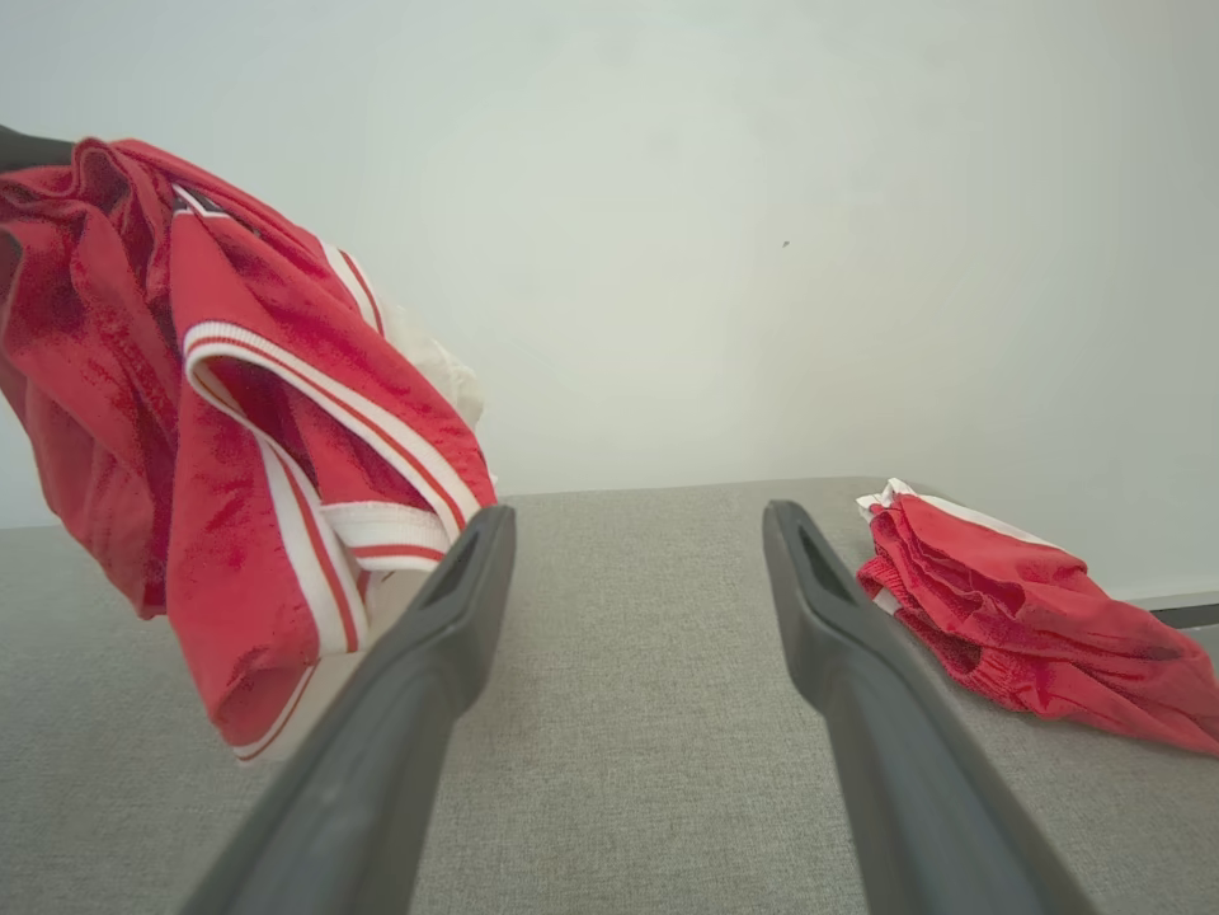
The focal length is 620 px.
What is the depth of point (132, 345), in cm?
19.3
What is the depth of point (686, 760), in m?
0.274
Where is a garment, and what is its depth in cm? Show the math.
Location: (230, 420)
Edges: (62, 521), (369, 289)
Size in pixels = sqrt((369 - 62)**2 + (521 - 289)**2) = 385 px
Physical size ~ 13.0 cm
Depth = focal length * physical size / size in pixels = 620 * 13.0 / 385 = 20.9 cm
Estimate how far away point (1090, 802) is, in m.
0.253
